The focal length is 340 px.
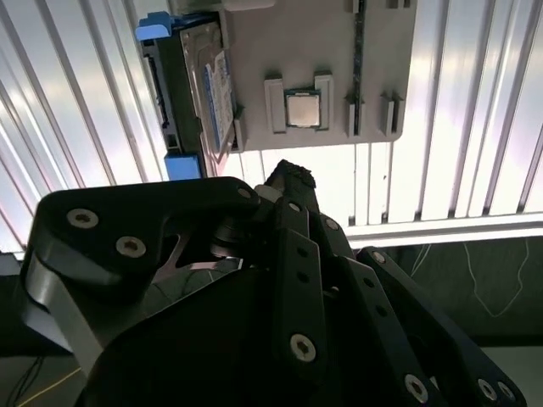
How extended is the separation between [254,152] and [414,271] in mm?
1413

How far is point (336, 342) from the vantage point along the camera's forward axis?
8.1 centimetres

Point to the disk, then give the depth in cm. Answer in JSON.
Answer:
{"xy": [213, 93], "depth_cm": 23.7}

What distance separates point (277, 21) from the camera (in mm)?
298

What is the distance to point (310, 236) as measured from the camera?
126 millimetres

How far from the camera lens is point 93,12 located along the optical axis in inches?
11.98

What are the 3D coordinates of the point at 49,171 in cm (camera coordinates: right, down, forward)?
(-26.0, -3.5, 39.2)

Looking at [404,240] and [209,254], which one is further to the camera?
[404,240]

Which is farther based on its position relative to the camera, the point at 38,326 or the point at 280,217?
the point at 280,217

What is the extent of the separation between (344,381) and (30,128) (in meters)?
0.422

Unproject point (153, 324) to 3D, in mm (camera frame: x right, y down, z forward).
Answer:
(-23, 24, 65)

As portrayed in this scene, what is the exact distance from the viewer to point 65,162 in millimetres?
385

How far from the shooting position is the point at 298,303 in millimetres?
76

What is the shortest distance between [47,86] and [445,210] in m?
0.464

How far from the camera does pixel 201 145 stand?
20.4 cm

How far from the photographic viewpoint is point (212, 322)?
7.2cm

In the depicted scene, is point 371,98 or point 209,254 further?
point 371,98

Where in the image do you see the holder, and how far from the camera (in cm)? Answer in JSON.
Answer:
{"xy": [339, 51], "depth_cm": 30.9}

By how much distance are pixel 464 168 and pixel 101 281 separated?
400 millimetres
